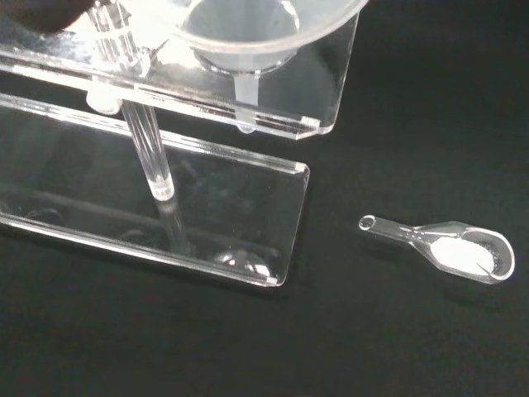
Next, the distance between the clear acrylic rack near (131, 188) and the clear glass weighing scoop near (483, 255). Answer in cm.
Around 25.2 cm

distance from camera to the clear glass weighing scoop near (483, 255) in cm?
Around 35.2 cm

